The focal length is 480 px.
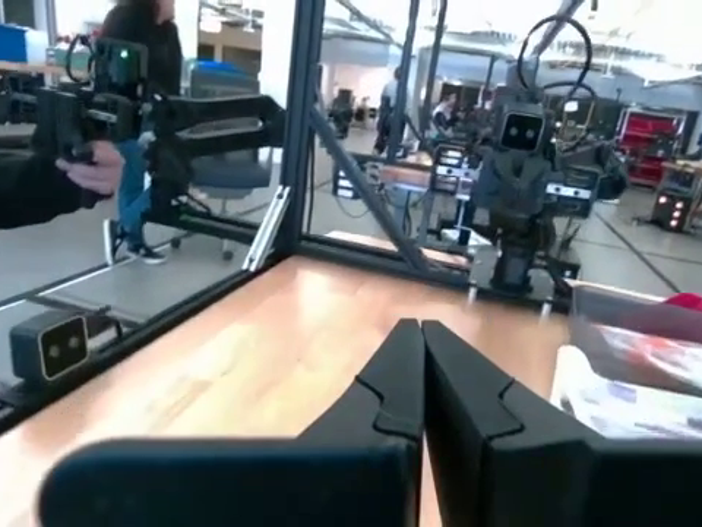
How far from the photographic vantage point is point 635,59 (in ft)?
13.719

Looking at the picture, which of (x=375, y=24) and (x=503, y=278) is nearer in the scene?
(x=503, y=278)

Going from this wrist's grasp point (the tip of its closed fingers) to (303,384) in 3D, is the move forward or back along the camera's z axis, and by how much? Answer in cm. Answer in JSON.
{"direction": "forward", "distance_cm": 33.2}

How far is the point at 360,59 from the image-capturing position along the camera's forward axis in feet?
12.650

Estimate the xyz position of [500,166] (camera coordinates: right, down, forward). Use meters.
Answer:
(0.166, -0.108, 0.516)

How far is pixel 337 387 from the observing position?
0.444m

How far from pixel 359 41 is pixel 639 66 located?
8.619 ft

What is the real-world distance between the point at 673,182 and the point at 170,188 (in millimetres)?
5237

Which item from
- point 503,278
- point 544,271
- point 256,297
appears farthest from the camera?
point 544,271

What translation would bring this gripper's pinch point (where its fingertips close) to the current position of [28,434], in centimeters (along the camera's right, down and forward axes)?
(-24.5, 10.3, 24.0)

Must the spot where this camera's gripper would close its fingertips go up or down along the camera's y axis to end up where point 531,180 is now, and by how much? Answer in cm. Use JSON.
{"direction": "up", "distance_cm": 10.7}

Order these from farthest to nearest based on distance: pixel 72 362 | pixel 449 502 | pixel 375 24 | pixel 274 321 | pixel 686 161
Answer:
pixel 686 161 → pixel 375 24 → pixel 274 321 → pixel 72 362 → pixel 449 502

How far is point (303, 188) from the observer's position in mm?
763

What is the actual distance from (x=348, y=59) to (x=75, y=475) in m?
4.201

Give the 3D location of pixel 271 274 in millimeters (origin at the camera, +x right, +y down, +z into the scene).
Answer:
(-114, 16, 693)

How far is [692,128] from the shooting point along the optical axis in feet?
14.423

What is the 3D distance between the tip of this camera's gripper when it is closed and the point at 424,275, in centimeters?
63.1

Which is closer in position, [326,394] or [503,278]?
[326,394]

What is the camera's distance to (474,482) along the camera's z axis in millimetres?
66

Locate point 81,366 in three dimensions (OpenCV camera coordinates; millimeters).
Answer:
(-228, 87, 413)

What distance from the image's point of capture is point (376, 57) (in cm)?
381.4

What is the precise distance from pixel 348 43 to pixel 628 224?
3.458 m

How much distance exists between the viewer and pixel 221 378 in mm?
438

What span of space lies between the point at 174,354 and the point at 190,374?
0.041 meters

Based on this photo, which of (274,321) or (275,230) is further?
(275,230)

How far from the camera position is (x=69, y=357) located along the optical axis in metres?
0.398

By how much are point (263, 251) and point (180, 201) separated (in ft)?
0.799
